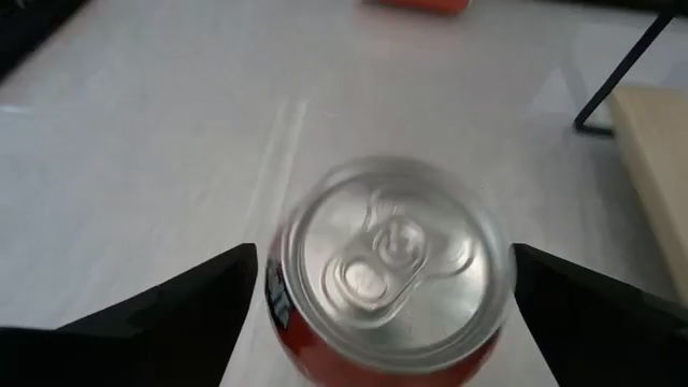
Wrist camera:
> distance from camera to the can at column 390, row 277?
around 8.2 cm
